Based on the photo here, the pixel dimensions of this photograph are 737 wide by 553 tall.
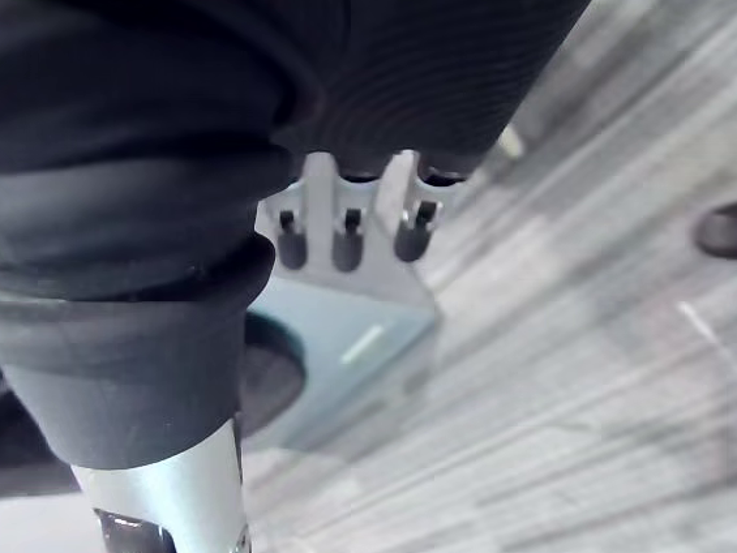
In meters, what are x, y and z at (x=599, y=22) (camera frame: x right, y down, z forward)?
(0.325, -0.358, 0.602)

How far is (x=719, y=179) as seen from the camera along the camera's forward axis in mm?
507

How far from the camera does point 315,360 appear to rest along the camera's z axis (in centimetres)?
59.1

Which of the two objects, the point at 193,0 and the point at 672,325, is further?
the point at 672,325

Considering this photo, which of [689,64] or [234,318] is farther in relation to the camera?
[689,64]

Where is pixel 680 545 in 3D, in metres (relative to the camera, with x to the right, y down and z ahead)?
(0.379, 0.329, 0.489)

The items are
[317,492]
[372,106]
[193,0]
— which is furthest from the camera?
[317,492]

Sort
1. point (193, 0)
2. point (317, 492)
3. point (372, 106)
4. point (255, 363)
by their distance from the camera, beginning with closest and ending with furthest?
point (193, 0) → point (372, 106) → point (255, 363) → point (317, 492)

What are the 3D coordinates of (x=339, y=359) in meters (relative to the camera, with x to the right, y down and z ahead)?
(-0.047, 0.135, 0.636)

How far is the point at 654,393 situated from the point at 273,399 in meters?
0.527

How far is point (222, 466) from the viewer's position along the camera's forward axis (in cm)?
7.5

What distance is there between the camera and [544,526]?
1.915 feet

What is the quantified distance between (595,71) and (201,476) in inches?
28.16

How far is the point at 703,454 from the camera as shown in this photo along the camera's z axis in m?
0.489

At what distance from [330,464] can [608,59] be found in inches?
34.04

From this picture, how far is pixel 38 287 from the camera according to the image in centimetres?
5.0

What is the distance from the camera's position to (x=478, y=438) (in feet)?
2.157

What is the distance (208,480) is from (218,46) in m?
0.073

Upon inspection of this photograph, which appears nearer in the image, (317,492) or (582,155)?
(582,155)

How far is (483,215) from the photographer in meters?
0.693

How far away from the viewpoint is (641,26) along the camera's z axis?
1.867 ft

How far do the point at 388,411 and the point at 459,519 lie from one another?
0.214 meters

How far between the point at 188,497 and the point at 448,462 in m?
0.697
